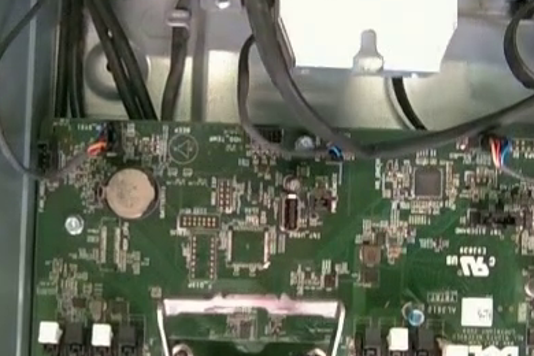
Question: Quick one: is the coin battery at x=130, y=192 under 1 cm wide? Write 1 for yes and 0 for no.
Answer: 0

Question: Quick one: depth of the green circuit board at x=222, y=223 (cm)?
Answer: 22.7

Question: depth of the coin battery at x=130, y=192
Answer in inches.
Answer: 8.7

